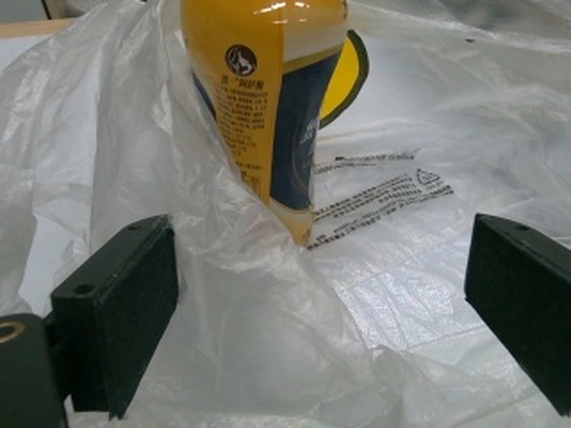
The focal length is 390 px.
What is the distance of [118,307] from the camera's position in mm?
70

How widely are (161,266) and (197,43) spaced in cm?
7.9

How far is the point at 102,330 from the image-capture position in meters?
0.065

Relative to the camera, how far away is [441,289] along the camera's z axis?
20.1cm

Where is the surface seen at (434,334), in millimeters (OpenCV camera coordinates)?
(71, 57, 184)

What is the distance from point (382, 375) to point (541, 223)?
5.80 inches

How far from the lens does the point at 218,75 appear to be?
131mm

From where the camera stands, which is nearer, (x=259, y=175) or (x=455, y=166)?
(x=259, y=175)

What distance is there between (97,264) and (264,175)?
97mm

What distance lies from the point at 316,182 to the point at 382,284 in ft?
0.264

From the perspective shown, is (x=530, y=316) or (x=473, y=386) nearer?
(x=530, y=316)

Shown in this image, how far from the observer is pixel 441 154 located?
0.277 metres

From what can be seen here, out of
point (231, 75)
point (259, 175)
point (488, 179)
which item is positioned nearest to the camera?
point (231, 75)

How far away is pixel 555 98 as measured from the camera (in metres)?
0.234

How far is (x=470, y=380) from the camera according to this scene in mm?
169

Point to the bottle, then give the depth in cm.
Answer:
(275, 98), 13.5 cm

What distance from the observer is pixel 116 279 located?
0.070 meters

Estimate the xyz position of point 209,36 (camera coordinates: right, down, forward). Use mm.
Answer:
(-24, -57, 123)
